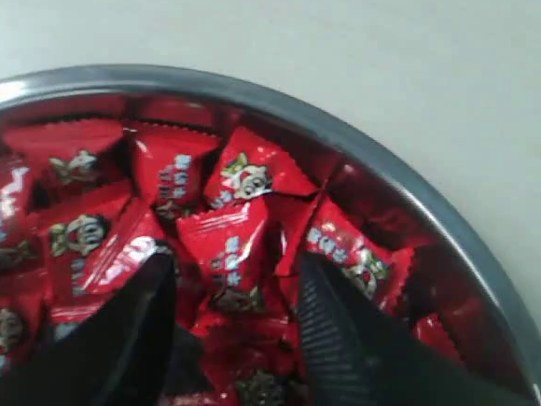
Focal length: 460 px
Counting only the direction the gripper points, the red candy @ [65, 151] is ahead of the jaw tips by 18 mm.
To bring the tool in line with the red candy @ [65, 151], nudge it left.
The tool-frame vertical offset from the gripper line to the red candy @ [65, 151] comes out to 31 mm up.
